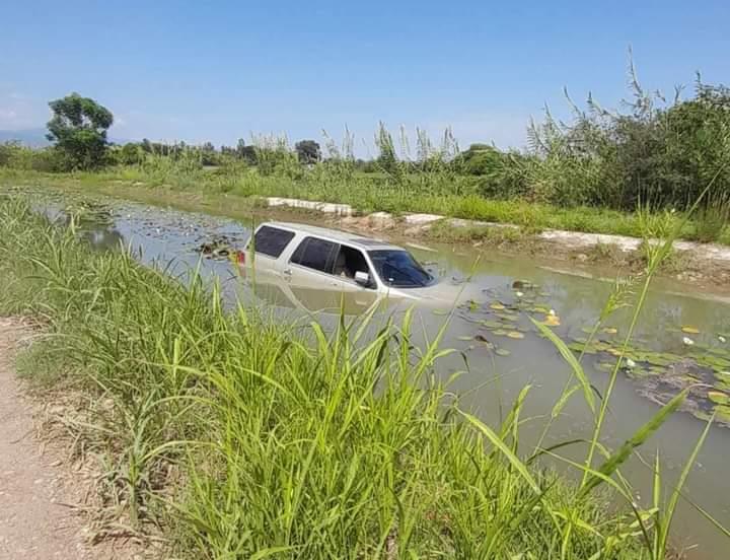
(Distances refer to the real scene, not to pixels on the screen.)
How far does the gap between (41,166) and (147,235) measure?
3180 centimetres

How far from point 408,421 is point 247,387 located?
34.8 inches

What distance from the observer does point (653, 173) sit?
14336 mm

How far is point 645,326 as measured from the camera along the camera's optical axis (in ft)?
24.8

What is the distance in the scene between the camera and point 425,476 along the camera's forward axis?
2426 mm

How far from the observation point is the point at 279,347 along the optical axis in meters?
2.92

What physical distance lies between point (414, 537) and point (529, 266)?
34.8 ft

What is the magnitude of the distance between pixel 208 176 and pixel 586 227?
888 inches

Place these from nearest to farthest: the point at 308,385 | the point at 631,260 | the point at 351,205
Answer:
the point at 308,385 < the point at 631,260 < the point at 351,205

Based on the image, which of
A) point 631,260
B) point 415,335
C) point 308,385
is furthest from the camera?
point 631,260

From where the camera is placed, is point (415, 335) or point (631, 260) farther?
point (631, 260)

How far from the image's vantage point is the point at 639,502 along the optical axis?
3346 mm

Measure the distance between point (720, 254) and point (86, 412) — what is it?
12.3 m

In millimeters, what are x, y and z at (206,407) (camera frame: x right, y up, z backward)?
(-955, -766, -3117)

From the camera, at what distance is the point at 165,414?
2873 mm

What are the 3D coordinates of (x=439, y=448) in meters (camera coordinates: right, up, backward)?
(0.38, -0.85, -2.62)

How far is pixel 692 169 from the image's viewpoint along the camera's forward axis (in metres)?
13.6

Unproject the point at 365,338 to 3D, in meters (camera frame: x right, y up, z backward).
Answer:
(0.01, -0.59, -5.24)

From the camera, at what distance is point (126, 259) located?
442 cm

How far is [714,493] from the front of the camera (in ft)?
11.6

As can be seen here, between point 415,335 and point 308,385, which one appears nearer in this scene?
point 308,385

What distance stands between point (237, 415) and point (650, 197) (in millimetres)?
15494

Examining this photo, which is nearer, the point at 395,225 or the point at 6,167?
the point at 395,225
